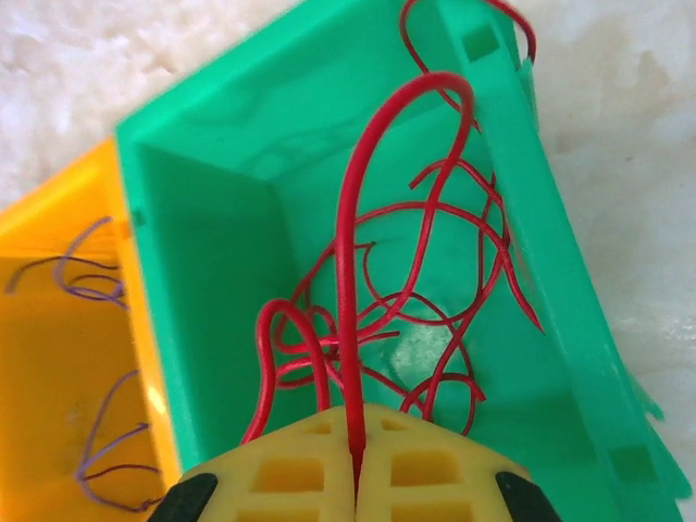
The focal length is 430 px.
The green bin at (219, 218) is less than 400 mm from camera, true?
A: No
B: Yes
B
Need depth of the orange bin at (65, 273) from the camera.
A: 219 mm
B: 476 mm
A
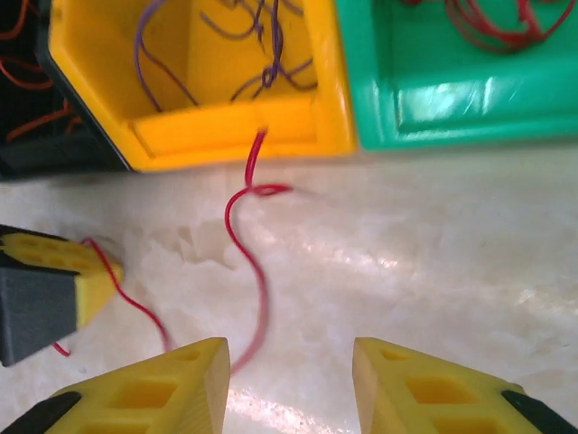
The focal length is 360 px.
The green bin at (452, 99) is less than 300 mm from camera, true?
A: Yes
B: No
A
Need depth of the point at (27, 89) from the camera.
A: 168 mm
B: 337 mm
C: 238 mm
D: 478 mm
C
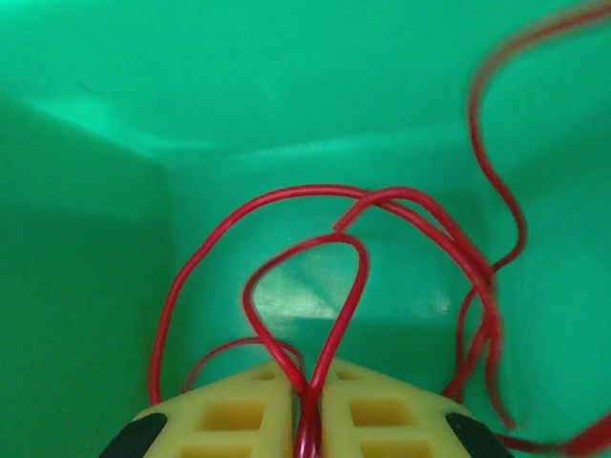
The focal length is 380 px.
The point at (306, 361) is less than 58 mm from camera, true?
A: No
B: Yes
A
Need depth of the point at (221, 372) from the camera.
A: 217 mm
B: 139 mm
B
